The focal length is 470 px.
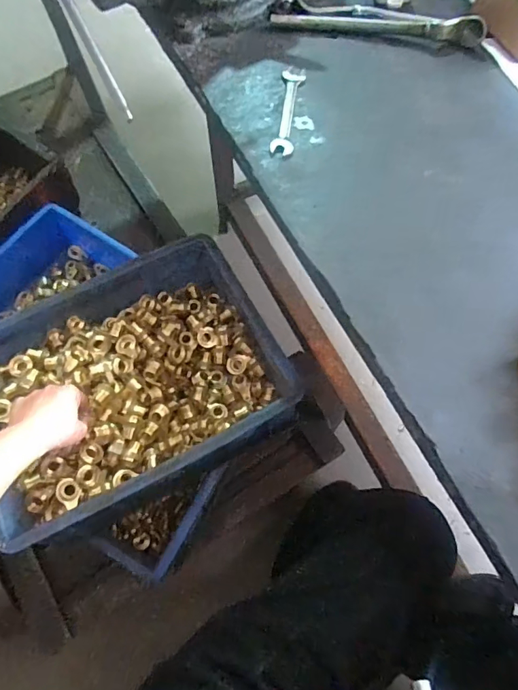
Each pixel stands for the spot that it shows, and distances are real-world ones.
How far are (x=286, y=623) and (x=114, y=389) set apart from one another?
1.203 ft

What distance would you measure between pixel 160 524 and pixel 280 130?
62.1 cm

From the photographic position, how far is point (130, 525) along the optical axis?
761 mm

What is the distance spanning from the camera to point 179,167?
160.7 centimetres

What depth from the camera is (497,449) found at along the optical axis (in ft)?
1.338

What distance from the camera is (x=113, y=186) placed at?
112.3cm

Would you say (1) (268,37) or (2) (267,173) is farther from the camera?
(1) (268,37)

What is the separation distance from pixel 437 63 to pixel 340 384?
0.559m

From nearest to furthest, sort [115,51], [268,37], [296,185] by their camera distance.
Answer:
[296,185], [268,37], [115,51]

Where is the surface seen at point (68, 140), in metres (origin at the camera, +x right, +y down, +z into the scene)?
(-0.469, -0.504, 1.148)

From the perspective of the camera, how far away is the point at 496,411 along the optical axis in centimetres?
42.5

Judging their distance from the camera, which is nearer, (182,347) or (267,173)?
(267,173)

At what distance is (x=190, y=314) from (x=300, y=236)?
0.953 ft

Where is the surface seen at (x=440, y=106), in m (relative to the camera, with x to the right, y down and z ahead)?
(0.227, -0.299, 0.585)

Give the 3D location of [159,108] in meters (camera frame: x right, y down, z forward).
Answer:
(-0.319, -0.759, 1.495)

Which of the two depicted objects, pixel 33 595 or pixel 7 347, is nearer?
pixel 7 347

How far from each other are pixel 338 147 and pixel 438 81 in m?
0.181

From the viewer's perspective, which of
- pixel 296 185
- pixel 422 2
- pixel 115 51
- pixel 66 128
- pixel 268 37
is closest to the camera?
pixel 296 185

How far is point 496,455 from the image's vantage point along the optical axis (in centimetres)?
40.6

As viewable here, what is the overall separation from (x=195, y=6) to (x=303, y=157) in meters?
0.271

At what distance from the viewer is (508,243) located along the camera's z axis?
49.6 centimetres

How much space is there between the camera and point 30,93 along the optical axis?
1178 millimetres

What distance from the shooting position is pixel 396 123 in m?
0.574
